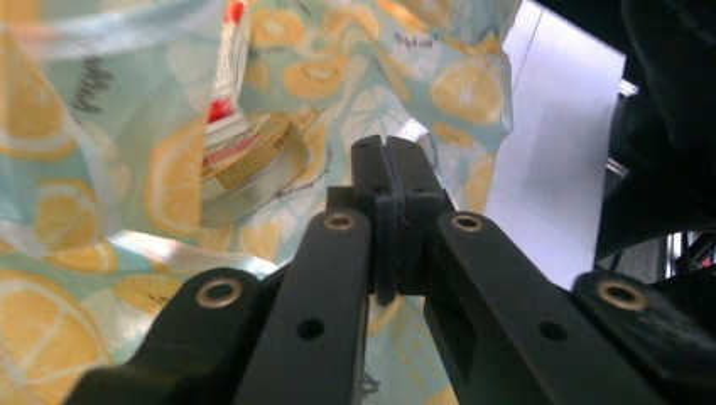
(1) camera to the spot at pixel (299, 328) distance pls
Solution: Relative to the camera, the spot at pixel (299, 328) sits at a depth of 51 millimetres.
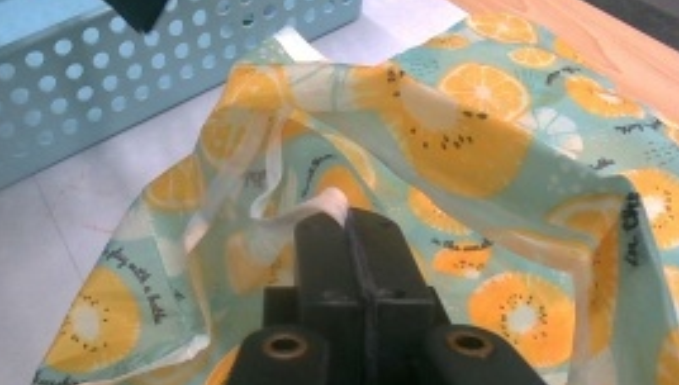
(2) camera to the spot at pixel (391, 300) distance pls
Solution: Relative to the camera, the spot at pixel (391, 300) sits at a depth of 80 millimetres.
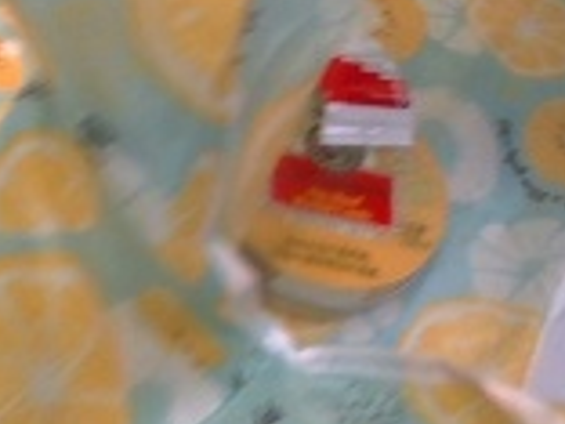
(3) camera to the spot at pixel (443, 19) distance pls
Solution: Relative to the camera, the spot at pixel (443, 19) sits at a depth of 309 millimetres.
